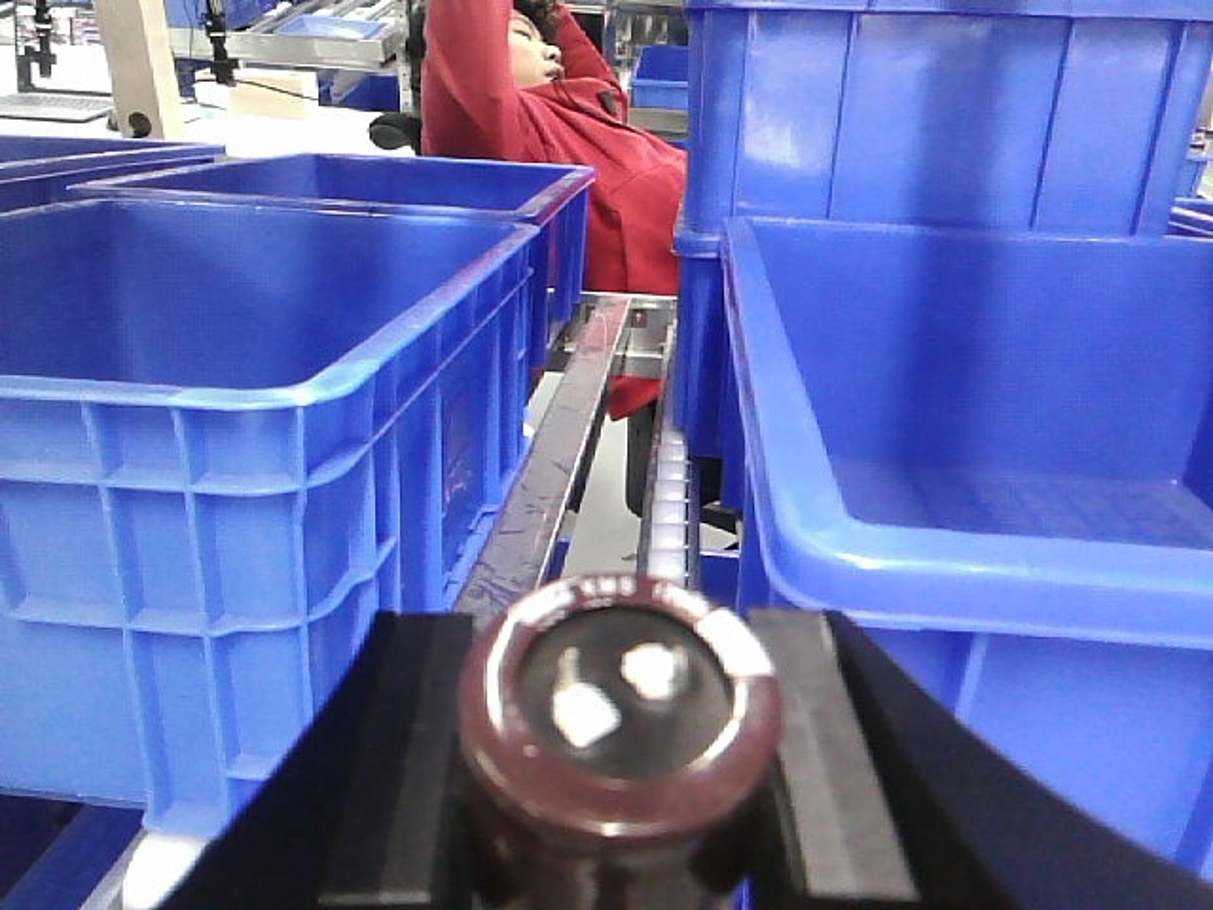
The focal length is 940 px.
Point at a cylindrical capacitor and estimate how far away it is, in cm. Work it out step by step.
Pixel: (620, 696)
Opposite edges: (461, 742), (776, 742)
Apparent span = 776 - 461 = 315 px
Real span ≈ 2.7 cm
Depth = focal length * real span / apparent span = 940 * 2.7 / 315 = 8.1 cm
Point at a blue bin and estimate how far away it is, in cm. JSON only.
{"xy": [262, 402], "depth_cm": 27.0}
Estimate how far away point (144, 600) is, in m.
0.300
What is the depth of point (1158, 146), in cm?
59.0
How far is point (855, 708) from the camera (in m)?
0.089
